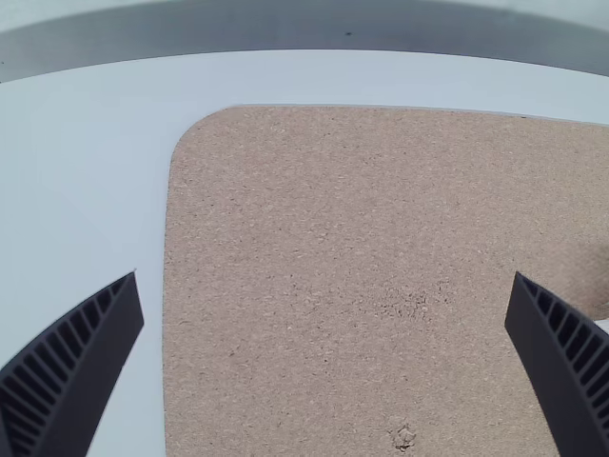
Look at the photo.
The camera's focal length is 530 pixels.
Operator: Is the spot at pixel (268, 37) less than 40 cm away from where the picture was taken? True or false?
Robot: false
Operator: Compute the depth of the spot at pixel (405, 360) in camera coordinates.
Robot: 25.9 cm
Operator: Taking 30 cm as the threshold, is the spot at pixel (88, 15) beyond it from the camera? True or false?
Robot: true
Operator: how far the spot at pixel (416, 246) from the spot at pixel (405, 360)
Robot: 6.2 cm
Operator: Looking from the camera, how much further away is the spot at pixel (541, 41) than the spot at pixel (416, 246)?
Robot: 37.2 cm
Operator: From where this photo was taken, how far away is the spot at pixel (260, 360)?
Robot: 25.4 cm
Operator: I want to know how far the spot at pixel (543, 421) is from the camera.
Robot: 25.3 cm
